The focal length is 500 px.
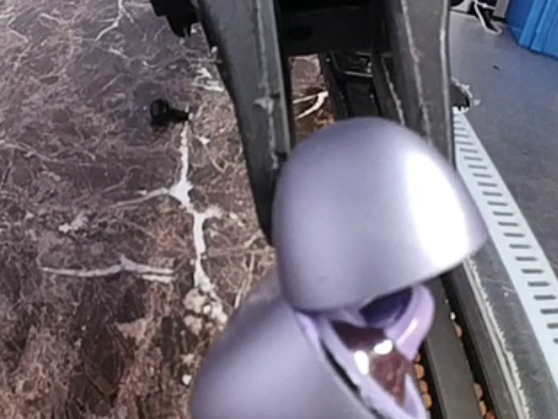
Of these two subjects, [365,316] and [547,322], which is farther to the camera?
[547,322]

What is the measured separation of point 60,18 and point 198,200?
0.33 metres

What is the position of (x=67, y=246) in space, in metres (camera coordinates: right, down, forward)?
(-0.115, 0.022, 0.255)

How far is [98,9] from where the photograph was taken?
0.51 m

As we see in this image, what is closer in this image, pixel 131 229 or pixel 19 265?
pixel 19 265

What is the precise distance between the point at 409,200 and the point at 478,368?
20.5 centimetres

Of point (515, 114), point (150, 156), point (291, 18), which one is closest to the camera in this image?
point (291, 18)

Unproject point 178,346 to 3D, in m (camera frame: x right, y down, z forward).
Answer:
(-0.047, 0.064, 0.223)

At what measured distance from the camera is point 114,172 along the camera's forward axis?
307mm

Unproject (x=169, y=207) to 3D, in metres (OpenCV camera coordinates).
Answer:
(-0.065, -0.001, 0.292)

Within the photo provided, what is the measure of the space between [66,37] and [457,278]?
412mm

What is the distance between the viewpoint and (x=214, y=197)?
30.5 cm

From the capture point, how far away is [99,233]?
26.6cm

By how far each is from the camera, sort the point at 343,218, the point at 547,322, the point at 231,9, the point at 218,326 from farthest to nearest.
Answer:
1. the point at 547,322
2. the point at 218,326
3. the point at 231,9
4. the point at 343,218

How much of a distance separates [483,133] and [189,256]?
289mm

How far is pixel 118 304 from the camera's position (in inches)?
9.23

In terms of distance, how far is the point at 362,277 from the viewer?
71 millimetres

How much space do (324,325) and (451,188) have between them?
1.13 inches

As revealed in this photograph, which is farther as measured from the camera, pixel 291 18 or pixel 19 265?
pixel 19 265

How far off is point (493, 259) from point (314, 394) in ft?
0.86

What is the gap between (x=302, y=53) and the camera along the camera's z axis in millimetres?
150

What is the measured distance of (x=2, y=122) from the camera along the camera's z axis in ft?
1.07

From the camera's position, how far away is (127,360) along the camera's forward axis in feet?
0.70
